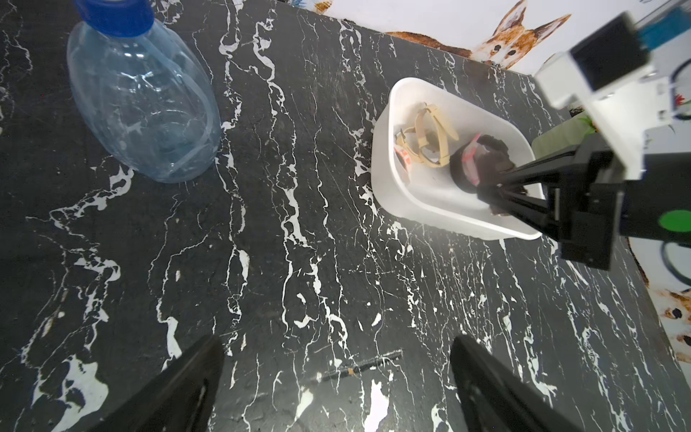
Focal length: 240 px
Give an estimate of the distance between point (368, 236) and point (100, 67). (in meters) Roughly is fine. The distance is about 0.25 meters.
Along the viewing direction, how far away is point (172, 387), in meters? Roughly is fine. About 0.07 meters from the camera.
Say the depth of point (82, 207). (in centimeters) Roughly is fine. 20 centimeters or so.
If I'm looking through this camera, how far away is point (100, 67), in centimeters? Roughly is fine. Point (100, 67) sits about 13 centimeters away.
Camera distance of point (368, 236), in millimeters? That's 284 millimeters.
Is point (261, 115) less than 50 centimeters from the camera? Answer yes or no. yes
